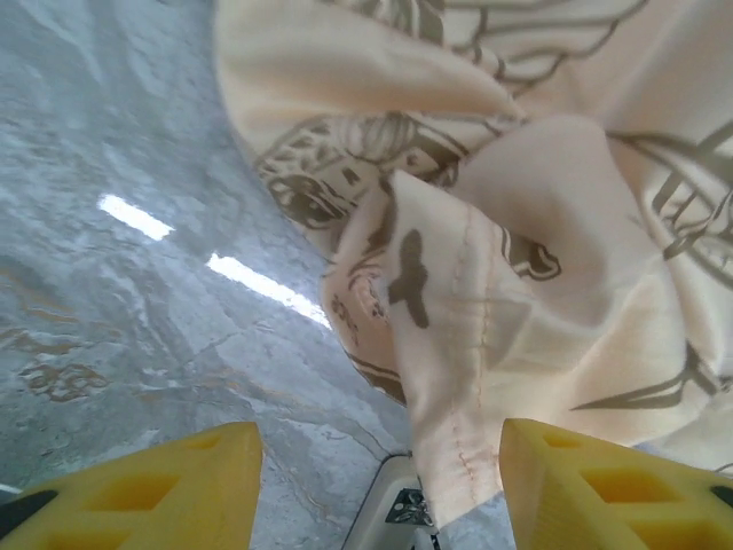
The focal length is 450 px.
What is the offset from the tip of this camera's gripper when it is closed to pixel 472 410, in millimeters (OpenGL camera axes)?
(20, 6, -2)

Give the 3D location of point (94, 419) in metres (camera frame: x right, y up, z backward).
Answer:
(-0.098, -0.051, -0.157)

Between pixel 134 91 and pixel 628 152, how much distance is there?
0.137 meters

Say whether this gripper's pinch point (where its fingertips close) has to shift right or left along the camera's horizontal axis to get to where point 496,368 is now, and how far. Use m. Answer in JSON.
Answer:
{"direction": "right", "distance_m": 0.024}

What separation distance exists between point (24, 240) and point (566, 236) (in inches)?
5.68

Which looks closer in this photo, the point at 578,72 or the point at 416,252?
the point at 416,252

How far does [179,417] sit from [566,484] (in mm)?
141

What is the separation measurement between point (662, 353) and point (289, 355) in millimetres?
113

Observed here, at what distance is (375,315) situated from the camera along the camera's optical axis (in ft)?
0.378

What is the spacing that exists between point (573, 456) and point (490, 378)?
0.023m

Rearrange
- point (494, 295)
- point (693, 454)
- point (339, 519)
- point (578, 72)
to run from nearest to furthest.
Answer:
1. point (494, 295)
2. point (578, 72)
3. point (339, 519)
4. point (693, 454)

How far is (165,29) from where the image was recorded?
0.112 metres

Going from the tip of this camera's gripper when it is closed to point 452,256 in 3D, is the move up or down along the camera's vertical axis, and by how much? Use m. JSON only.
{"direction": "up", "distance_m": 0.039}

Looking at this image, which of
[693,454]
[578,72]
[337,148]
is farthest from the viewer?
[693,454]

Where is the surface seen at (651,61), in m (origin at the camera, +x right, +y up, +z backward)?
(0.083, 0.064, -0.132)

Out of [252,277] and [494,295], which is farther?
[252,277]

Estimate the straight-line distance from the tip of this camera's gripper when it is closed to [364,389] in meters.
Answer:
0.079

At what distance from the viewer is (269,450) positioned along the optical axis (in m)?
0.176

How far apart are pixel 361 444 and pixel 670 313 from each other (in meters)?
0.128

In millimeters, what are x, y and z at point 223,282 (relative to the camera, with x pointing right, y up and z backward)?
(-47, -2, -143)

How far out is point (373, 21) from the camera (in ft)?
0.342

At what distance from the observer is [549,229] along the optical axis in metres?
0.096

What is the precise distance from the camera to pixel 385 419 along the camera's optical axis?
0.180 m

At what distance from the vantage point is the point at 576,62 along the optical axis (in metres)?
0.133

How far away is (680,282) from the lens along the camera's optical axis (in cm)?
12.1

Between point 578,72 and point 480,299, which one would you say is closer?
point 480,299

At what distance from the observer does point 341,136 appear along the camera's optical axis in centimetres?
11.2
